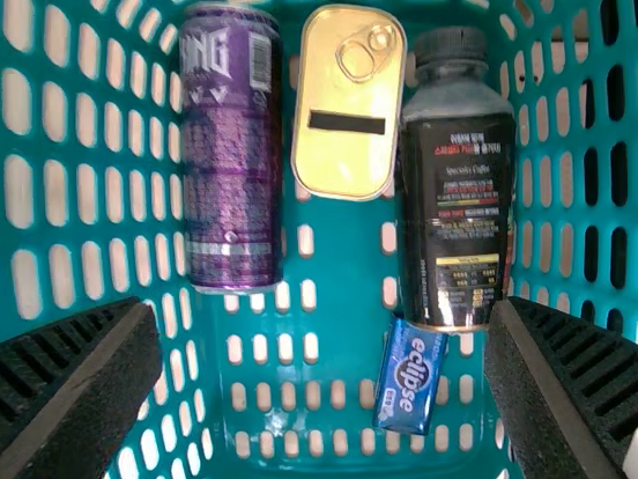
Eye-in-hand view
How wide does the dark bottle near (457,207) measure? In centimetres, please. 5.9cm.
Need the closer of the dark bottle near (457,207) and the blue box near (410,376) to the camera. The dark bottle.
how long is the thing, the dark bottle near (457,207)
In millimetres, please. 165mm.
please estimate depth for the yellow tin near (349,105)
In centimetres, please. 24.9cm.
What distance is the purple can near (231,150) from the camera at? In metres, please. 0.244m.
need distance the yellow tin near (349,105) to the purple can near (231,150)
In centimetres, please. 6.9cm.
